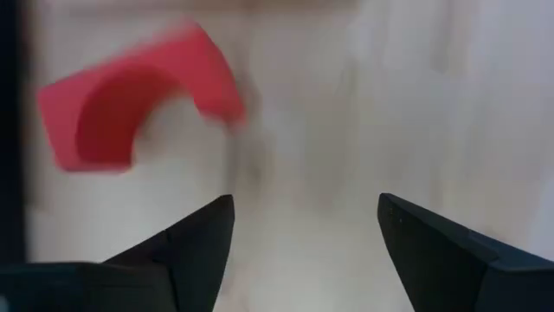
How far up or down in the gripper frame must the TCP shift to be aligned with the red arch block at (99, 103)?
3.8 centimetres up
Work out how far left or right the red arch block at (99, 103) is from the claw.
8.1 centimetres to the left
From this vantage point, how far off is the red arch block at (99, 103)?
~10.9 centimetres
